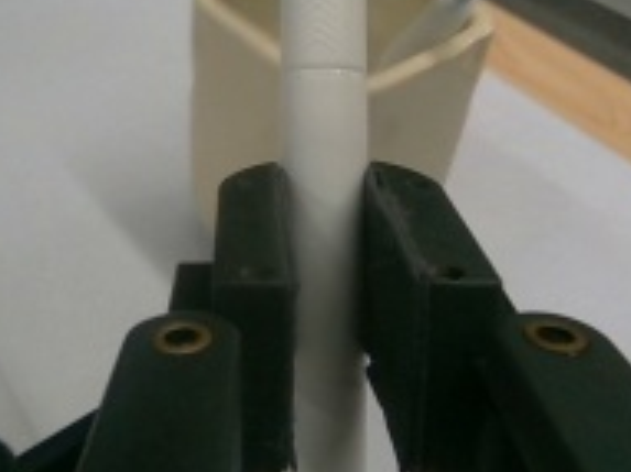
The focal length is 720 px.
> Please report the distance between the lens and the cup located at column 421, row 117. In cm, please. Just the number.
22.9
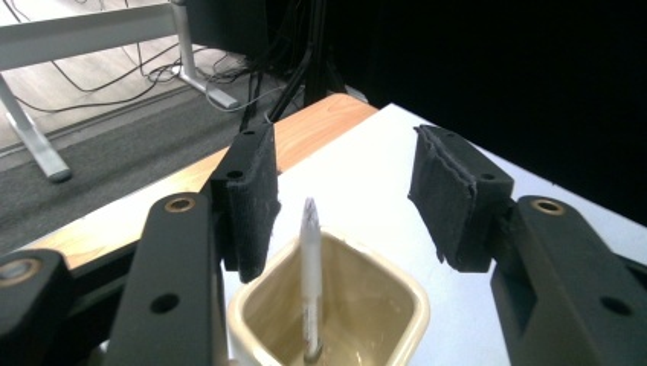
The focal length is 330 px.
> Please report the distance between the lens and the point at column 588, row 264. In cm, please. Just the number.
6.1
